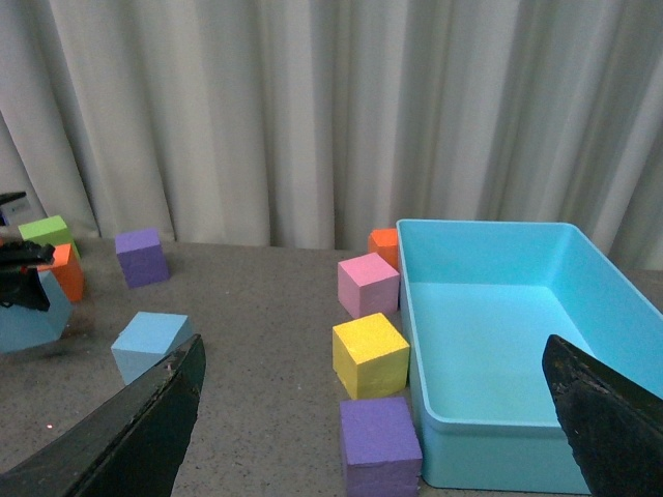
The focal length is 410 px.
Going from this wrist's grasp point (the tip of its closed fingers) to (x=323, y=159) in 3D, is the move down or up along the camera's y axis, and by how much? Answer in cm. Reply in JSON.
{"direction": "up", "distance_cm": 16.6}

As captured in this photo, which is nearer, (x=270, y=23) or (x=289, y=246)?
(x=270, y=23)

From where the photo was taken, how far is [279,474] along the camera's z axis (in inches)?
14.15

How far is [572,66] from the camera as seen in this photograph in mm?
556

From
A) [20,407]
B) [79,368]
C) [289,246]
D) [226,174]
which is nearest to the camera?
[20,407]

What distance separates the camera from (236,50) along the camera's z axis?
56.0 centimetres

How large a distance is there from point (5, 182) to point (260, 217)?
1.411ft

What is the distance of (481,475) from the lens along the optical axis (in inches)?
12.81

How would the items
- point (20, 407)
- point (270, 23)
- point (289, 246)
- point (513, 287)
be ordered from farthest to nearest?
point (289, 246)
point (513, 287)
point (270, 23)
point (20, 407)

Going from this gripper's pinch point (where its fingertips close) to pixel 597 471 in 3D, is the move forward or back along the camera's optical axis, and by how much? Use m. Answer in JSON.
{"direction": "back", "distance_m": 0.018}

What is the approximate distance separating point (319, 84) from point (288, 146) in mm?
108

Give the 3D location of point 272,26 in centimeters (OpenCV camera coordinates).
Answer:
(-8.2, -31.4, 56.6)

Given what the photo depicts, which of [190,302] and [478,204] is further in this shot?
[478,204]

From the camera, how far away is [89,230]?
736mm

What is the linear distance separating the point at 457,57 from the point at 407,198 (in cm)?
22.7

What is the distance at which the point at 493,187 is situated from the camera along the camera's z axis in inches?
26.71

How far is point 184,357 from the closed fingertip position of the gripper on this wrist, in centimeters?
4.1

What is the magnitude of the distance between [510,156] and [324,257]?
13.56 inches

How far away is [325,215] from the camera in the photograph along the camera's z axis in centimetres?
68.6

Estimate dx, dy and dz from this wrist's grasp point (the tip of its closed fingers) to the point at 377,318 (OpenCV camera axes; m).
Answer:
(0.041, 0.047, 0.342)

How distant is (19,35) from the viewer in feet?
1.840

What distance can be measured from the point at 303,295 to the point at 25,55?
0.515 m

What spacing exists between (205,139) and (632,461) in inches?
25.04

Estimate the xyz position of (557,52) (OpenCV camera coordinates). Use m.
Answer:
(0.314, -0.281, 0.569)

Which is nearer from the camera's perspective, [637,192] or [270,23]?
[270,23]

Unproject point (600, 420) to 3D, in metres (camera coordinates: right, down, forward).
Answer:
(0.053, 0.033, 0.081)

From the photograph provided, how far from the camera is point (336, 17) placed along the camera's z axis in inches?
22.02
